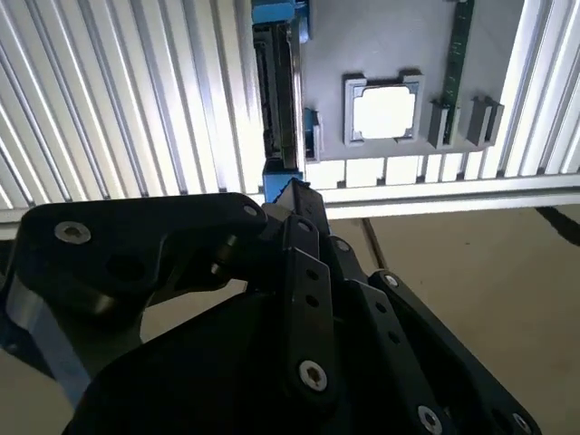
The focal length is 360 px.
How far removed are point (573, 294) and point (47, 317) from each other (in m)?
1.721

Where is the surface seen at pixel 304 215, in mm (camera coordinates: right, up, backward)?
(6, 0, -137)

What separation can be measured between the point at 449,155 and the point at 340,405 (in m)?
0.321

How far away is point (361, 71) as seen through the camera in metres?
0.293

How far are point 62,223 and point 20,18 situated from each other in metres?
0.307

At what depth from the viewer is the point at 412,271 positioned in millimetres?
1349

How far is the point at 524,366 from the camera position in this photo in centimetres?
156.4

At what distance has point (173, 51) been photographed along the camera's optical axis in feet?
0.964

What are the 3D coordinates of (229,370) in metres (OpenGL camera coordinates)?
(-0.011, -0.029, -0.068)

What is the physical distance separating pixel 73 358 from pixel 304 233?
74 mm

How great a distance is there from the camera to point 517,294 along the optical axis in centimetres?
136.0

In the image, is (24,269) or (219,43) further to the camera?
(219,43)

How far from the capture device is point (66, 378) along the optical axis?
6.4 centimetres

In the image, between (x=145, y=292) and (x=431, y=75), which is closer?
(x=145, y=292)

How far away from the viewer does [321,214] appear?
0.478ft

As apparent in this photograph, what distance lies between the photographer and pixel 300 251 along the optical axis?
101 mm

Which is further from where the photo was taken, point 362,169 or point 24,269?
point 362,169

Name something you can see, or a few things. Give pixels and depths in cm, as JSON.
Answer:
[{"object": "small square chip", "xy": [384, 113], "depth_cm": 30.0}, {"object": "disk", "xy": [279, 91], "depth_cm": 16.1}]
